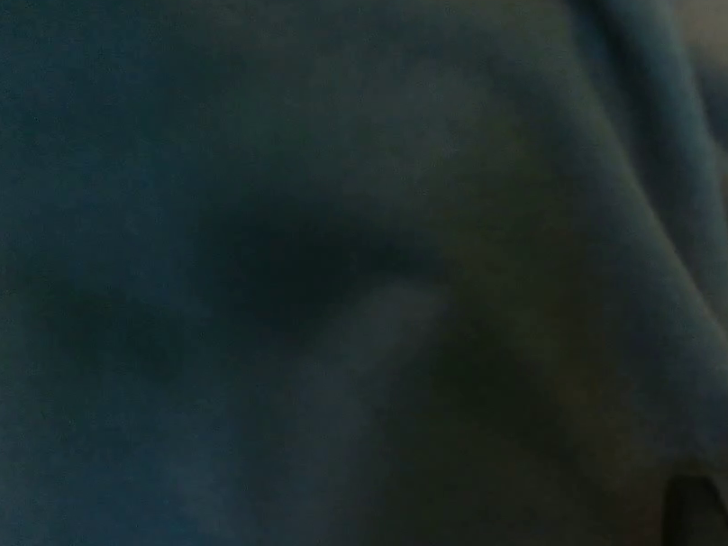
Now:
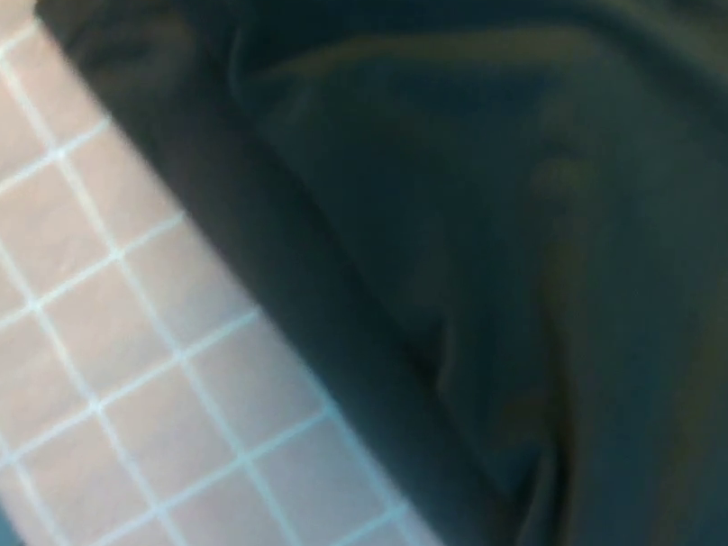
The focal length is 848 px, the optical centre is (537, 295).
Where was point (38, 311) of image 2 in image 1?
out of view
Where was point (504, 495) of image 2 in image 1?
out of view
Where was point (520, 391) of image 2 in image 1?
out of view
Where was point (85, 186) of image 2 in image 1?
out of view
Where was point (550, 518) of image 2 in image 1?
out of view
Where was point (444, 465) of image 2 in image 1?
out of view
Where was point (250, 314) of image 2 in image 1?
out of view
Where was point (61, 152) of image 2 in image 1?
out of view
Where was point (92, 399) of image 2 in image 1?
out of view
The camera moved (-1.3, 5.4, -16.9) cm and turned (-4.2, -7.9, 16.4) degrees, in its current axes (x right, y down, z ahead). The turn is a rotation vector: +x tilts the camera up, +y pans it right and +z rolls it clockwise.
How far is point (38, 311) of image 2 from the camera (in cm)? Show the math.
Same point in image 1: out of view, so can't triangulate
Depth by eye ≈ 32.7 cm
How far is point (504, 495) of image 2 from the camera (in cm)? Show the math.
Same point in image 1: out of view, so can't triangulate
Depth by eye ≈ 30.5 cm
